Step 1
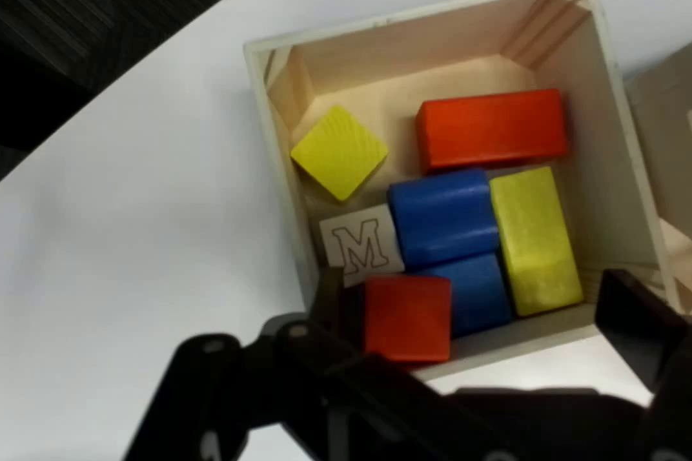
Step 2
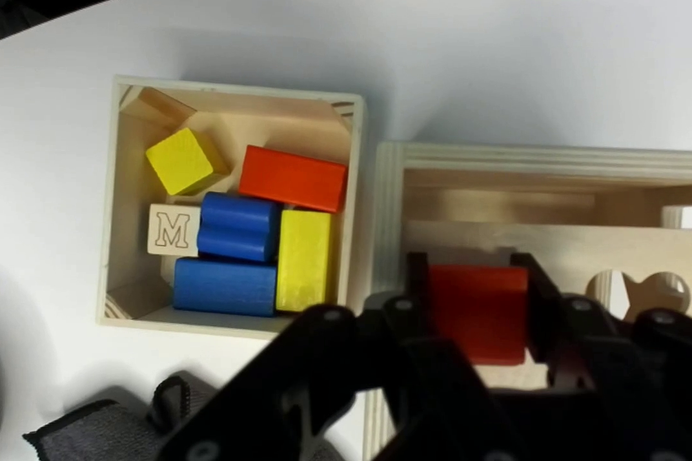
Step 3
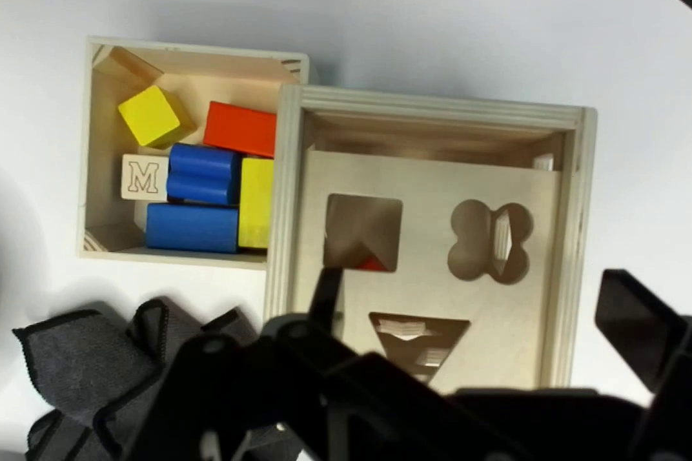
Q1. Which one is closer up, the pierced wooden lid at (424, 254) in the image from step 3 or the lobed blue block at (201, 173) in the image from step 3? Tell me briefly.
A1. It looks like the pierced wooden lid is nearer.

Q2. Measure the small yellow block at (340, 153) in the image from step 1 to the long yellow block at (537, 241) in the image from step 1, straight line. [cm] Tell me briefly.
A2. ~9.1 cm

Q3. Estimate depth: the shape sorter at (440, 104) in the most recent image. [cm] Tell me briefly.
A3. 18.7 cm, roughly.

